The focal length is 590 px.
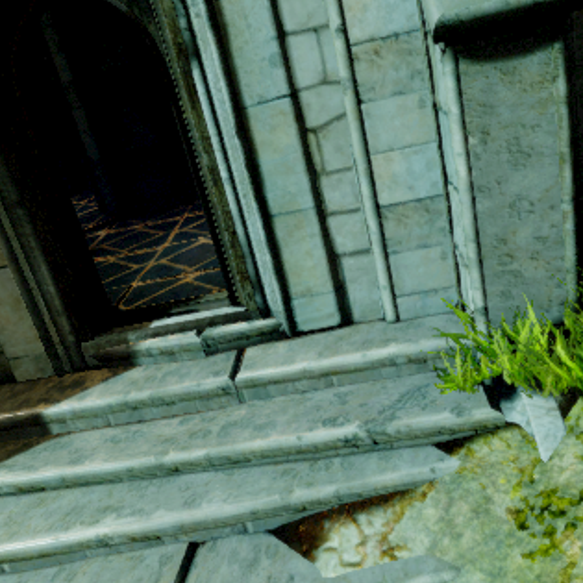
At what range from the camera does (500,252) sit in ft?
10.7

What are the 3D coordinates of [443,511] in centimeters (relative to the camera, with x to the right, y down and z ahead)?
(80, 115, 316)

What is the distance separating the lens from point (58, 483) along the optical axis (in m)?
3.86

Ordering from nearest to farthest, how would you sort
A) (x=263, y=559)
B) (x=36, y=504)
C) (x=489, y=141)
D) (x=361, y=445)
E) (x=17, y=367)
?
(x=489, y=141), (x=263, y=559), (x=361, y=445), (x=36, y=504), (x=17, y=367)

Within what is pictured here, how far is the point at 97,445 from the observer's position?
13.2 ft

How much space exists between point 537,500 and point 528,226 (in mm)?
1404

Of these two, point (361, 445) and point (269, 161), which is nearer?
point (361, 445)

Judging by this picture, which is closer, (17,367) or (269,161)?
(269,161)

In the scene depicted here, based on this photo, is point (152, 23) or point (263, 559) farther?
point (152, 23)

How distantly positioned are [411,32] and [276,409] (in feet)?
8.12

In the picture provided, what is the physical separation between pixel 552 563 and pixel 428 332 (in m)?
1.60

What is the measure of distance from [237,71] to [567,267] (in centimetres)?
225

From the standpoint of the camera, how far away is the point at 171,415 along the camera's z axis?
413cm

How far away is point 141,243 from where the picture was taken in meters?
7.10

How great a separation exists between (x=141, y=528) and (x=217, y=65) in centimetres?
274

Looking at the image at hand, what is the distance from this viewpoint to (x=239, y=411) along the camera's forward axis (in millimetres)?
3980

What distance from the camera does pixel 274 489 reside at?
135 inches

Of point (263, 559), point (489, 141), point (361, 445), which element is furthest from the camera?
point (361, 445)

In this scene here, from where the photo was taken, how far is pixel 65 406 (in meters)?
4.19

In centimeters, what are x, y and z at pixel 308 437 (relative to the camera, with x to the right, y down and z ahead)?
(10, 85, 353)

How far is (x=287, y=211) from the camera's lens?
394 cm

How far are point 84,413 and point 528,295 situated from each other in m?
3.02

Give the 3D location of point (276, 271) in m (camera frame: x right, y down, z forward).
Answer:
(-0.10, -0.15, 4.07)
